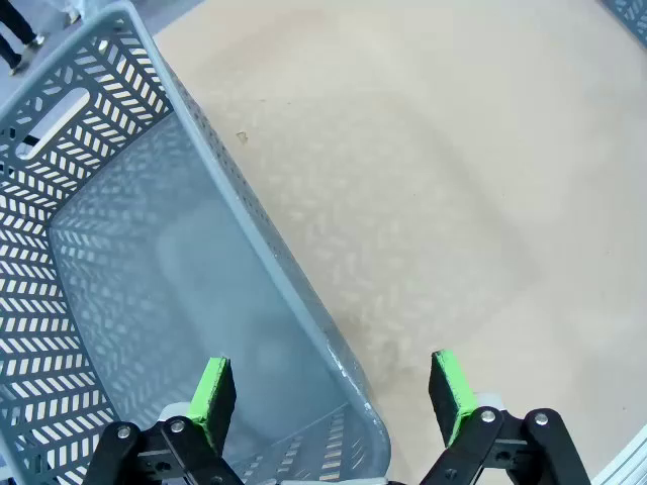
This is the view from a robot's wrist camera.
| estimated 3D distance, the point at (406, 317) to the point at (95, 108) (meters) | 0.286 |
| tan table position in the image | (456, 182) |
